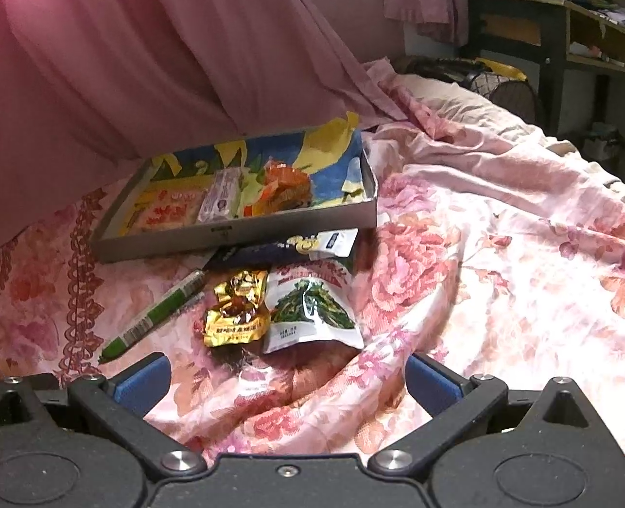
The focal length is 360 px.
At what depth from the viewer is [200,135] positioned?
2.369 feet

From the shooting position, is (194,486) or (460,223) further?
(460,223)

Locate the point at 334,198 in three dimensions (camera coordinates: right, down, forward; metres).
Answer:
(0.027, -0.068, 0.444)

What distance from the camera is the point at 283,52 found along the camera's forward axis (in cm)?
68.8

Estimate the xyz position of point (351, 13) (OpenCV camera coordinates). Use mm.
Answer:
(109, -609, 771)

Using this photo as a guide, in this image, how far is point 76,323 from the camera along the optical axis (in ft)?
1.113

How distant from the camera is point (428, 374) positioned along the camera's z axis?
0.112 meters

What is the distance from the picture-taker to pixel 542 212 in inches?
15.43

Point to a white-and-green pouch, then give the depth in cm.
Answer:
[313,307], 30.3 cm

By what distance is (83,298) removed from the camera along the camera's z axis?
14.51 inches

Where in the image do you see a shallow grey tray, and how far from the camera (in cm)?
[235, 235], 38.7 cm

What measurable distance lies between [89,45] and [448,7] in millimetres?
831

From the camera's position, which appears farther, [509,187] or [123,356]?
[509,187]

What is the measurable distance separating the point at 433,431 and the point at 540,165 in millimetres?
464

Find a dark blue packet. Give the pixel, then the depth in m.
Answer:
[279, 249], 0.355 m

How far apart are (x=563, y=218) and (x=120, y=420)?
469 millimetres

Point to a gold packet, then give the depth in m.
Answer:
[238,312], 0.324 m

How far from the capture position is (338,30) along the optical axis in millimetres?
785

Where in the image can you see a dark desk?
(566, 40)

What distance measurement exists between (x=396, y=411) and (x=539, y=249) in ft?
0.827

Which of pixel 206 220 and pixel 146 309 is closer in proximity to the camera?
pixel 146 309

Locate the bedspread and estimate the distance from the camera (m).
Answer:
(503, 273), 0.328 m

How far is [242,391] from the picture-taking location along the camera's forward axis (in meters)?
0.260
